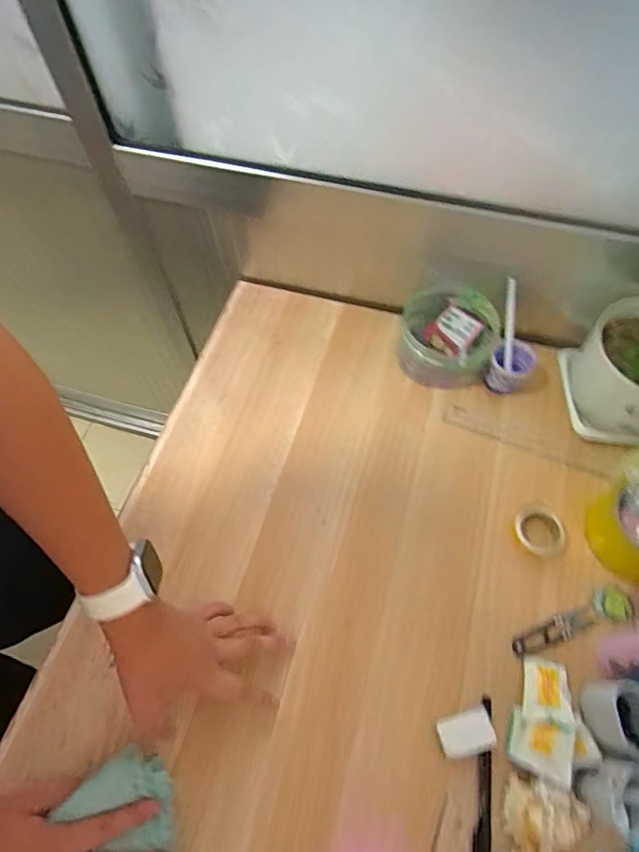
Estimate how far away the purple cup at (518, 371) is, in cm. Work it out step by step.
Edge pixels: (522, 342), (499, 394)
Actual size ≈ 7.2 cm
Size in the image = √((522 − 499)² + (394 − 342)²) = 57 px
Focal length ≈ 480 px
Distance from the camera = focal length × actual size ÷ size in the image = 480 × 7.2 ÷ 57 = 60.6 cm
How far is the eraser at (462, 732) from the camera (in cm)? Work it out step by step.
Edge pixels: (440, 744), (492, 724)
Actual size ≈ 5.1 cm
Size in the image = √((492 − 440)² + (744 − 724)²) = 56 px
Distance from the camera = focal length × actual size ÷ size in the image = 480 × 5.1 ÷ 56 = 43.7 cm
